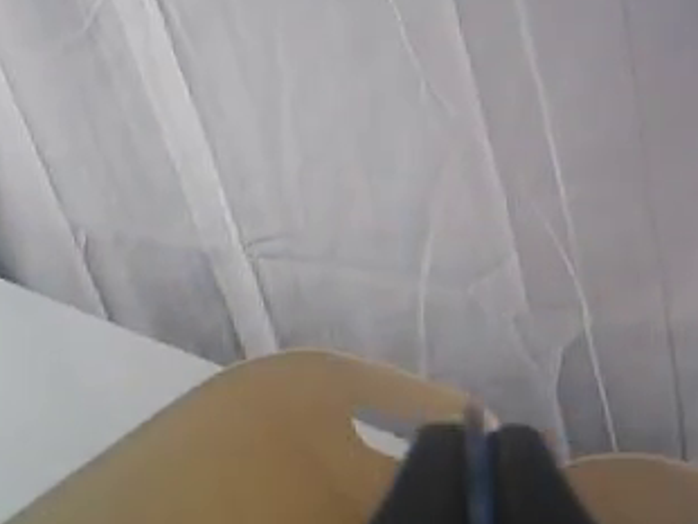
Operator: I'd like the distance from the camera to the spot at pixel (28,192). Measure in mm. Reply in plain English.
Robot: From the lens, the spot at pixel (28,192) is about 1099 mm away.
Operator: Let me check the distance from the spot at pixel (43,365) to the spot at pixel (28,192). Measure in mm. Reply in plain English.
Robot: Taking depth into account, the spot at pixel (43,365) and the spot at pixel (28,192) are 256 mm apart.
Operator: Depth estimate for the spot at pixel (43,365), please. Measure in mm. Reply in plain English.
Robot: Relative to the camera, the spot at pixel (43,365) sits at a depth of 901 mm.
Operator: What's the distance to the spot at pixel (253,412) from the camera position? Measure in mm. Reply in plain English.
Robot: Along the camera's viewing axis, the spot at pixel (253,412) is 555 mm out.
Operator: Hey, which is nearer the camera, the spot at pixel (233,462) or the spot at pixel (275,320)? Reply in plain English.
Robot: Of the spot at pixel (233,462) and the spot at pixel (275,320), nearest the camera position is the spot at pixel (233,462).
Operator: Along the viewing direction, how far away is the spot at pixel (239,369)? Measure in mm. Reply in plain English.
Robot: The distance from the camera to the spot at pixel (239,369) is 551 mm.
